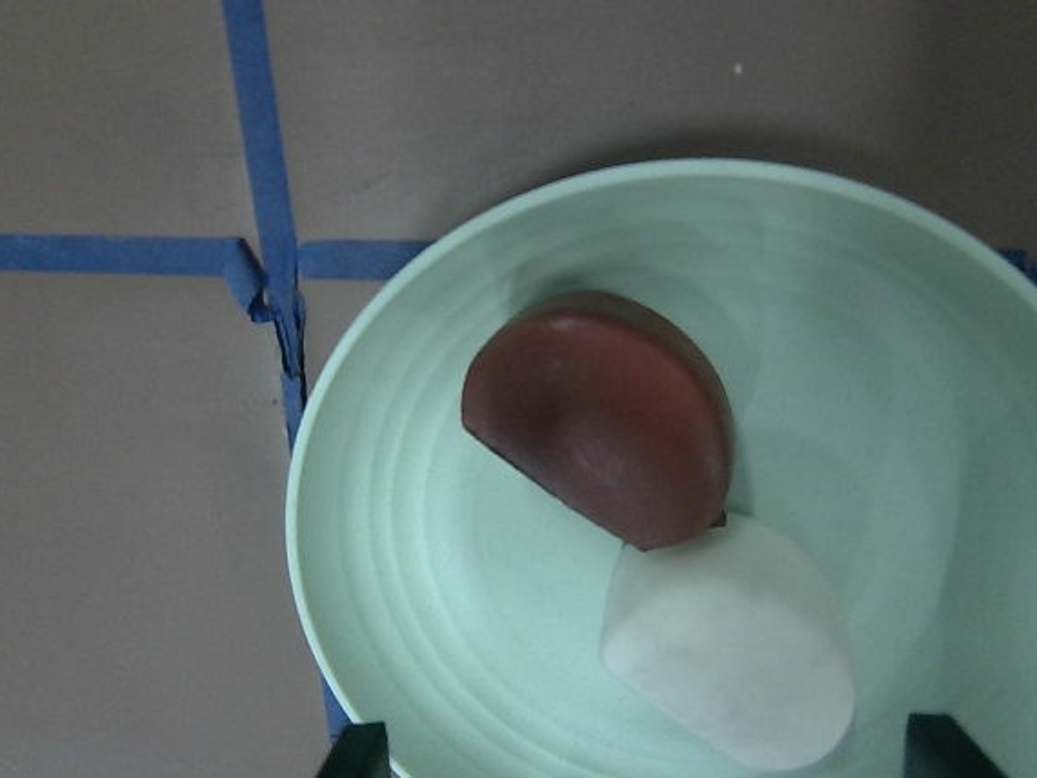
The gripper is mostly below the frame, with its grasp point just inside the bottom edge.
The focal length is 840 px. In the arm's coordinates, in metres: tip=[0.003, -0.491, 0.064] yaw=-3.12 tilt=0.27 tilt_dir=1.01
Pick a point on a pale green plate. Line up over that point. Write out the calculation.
Pale green plate: at (932, 431)
Where the gripper would land: (652, 651)
Gap right in the picture ≈ 0.063 m
Gap up in the picture ≈ 0.042 m
Picture right, in the arm's axes = (cos(yaw), sin(yaw)) = (cos(-3.12), sin(-3.12)) = (-1.000, -0.022)
Picture up, in the arm's axes = (-sin(yaw), cos(yaw)) = (0.022, -1.000)
Move = gap right × picture right + gap up × picture up = 0.063 × (-1.000, -0.022) + 0.042 × (0.022, -1.000) = (-0.062, -0.043) m
New position = tip + move = (0.003, -0.491) + (-0.062, -0.043) = (-0.059, -0.534) m
Length of the move = √((-0.062)² + (-0.043)²) = 0.075 m
Lined up before the move (within 0.02 m)? 0.075 ≥ 0.02, so no
